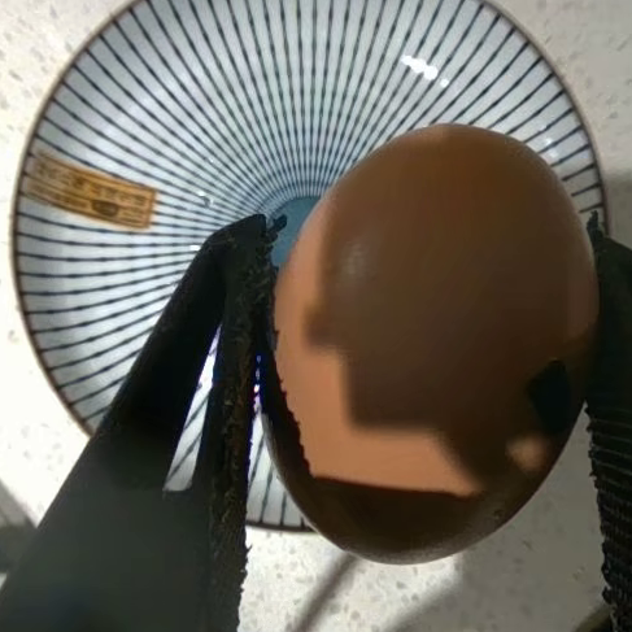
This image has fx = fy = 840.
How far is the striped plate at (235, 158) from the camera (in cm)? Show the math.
Physical size ≈ 17.1 cm
Opposite edges: (15, 253), (524, 35)
Size in pixels = √((524 - 15)² + (253 - 35)²) = 554 px
Distance from the camera = focal length · physical size / size in pixels = 840 · 17.1 / 554 = 25.9 cm
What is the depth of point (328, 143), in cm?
28.0
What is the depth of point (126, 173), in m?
0.277
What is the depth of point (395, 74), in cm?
27.5
